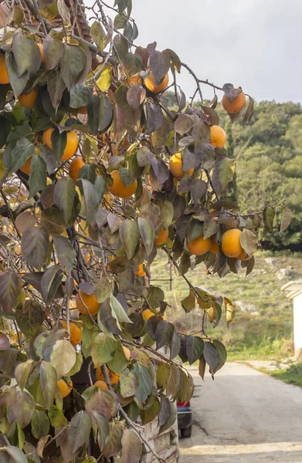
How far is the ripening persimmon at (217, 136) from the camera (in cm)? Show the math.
Endpoints: (217, 125), (217, 147)
Real size ≈ 5.3 cm
Size in pixels = 147 - 125 = 22 px
Focal length ≈ 530 px
Distance = focal length * real size / size in pixels = 530 * 5.3 / 22 = 127.7 cm
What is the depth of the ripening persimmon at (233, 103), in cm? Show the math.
Endpoints: (221, 102), (245, 102)
Real size ≈ 5.8 cm
Size in pixels = 245 - 221 = 24 px
Distance = focal length * real size / size in pixels = 530 * 5.8 / 24 = 128.1 cm
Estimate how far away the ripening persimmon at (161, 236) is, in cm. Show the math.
Endpoints: (166, 228), (158, 246)
Real size ≈ 4.9 cm
Size in pixels = sqrt((166 - 158)^2 + (246 - 228)^2) = 20 px
Distance = focal length * real size / size in pixels = 530 * 4.9 / 20 = 129.8 cm
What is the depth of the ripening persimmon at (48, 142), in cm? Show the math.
Endpoints: (42, 142), (78, 142)
Real size ≈ 7.2 cm
Size in pixels = 78 - 42 = 36 px
Distance = focal length * real size / size in pixels = 530 * 7.2 / 36 = 106.0 cm
